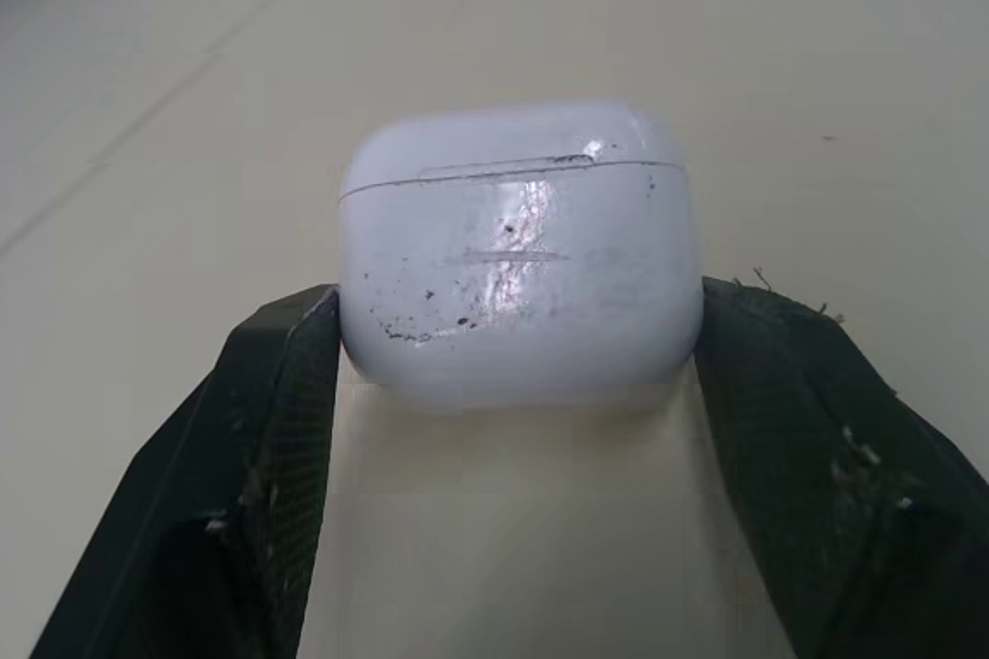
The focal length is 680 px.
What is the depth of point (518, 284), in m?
0.09
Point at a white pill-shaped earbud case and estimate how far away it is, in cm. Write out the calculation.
Location: (522, 253)
Opposite edges: (342, 264), (696, 247)
Apparent size = sqrt((696 - 342)^2 + (264 - 247)^2) = 354 px
True size: about 4.8 cm
Distance = focal length * true size / apparent size = 680 * 4.8 / 354 = 9.2 cm
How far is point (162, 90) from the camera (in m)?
0.23
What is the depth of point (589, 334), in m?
0.09
